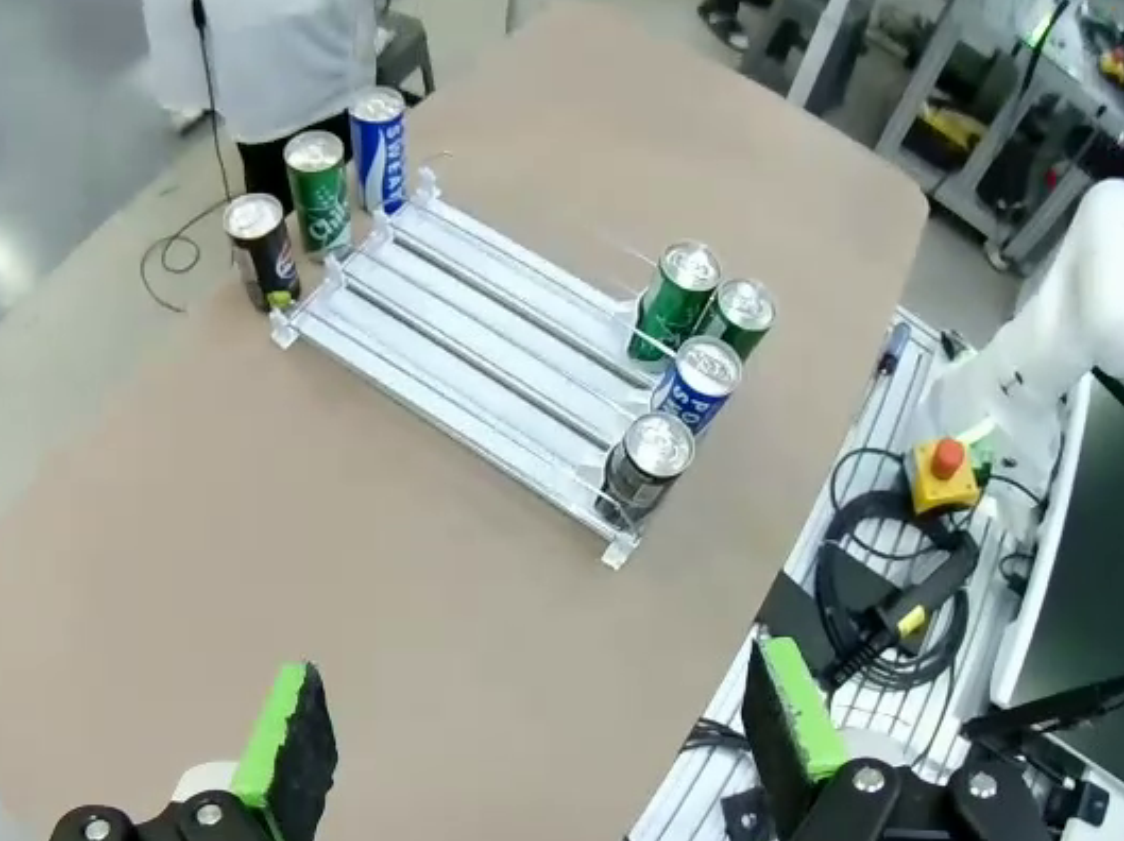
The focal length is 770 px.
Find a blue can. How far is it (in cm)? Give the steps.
Pixel: (702, 374)
Endpoints: (672, 364), (725, 399)
Size in the image = sqrt((725 - 672)^2 + (399 - 364)^2) = 64 px
Real size: about 4.7 cm
Distance = focal length * real size / size in the image = 770 * 4.7 / 64 = 56.5 cm
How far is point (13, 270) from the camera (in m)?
1.794
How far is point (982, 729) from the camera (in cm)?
61.3
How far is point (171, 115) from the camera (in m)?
2.061
